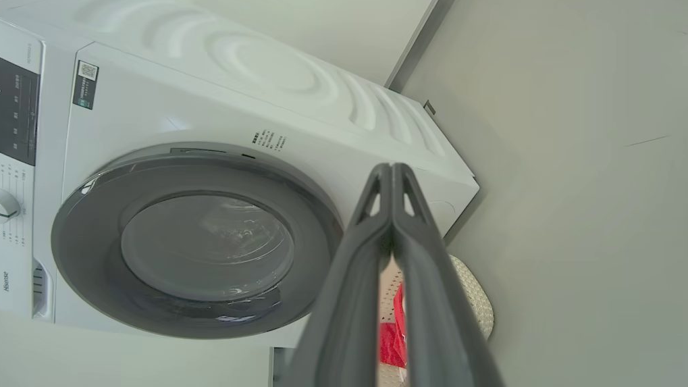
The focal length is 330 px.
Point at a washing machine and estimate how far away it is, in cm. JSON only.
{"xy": [180, 144], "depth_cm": 49.2}
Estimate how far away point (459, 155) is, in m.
0.777
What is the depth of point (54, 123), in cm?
44.8
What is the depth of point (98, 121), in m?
0.457
